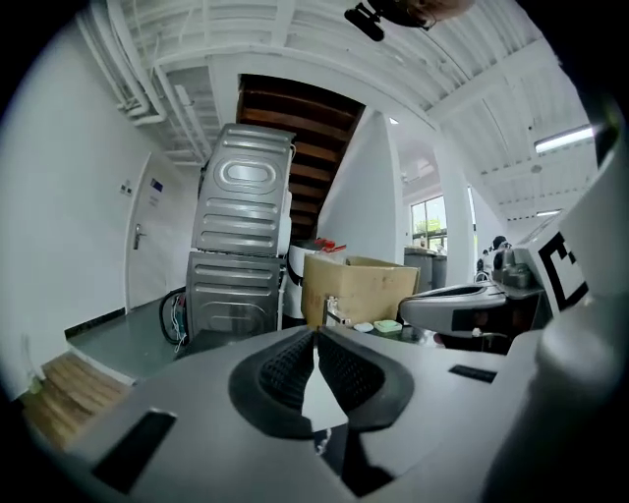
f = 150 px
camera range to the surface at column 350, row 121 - 131.3 centimetres
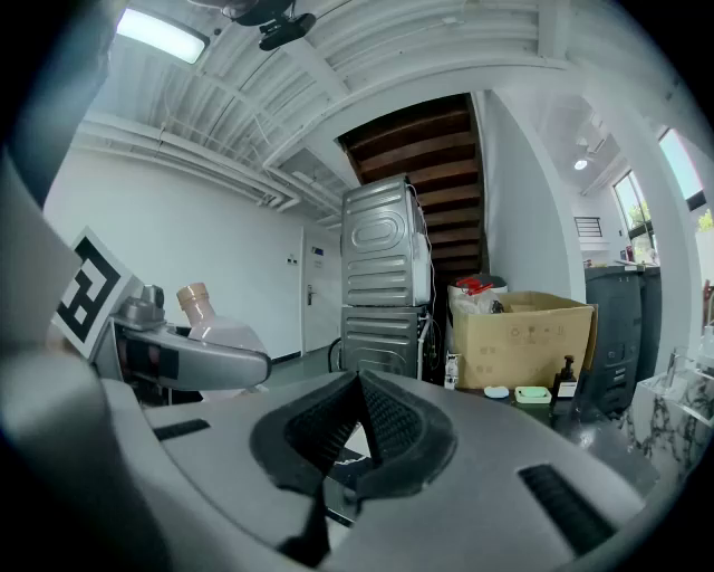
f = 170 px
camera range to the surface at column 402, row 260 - 93.8 centimetres
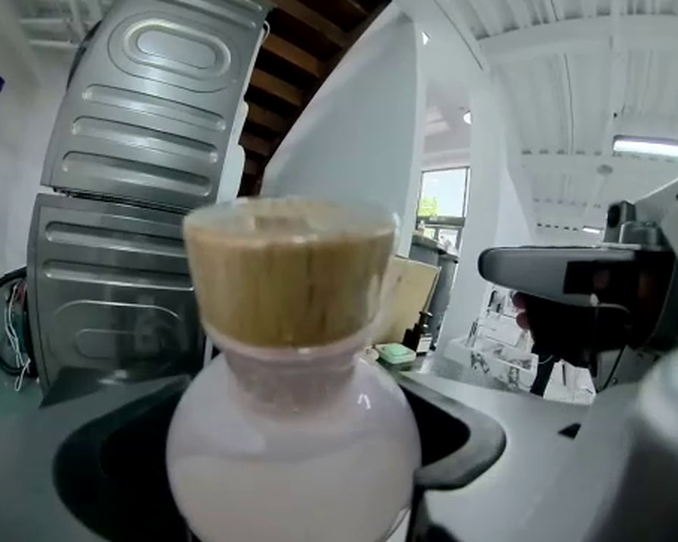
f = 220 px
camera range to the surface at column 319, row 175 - 155.9 centimetres
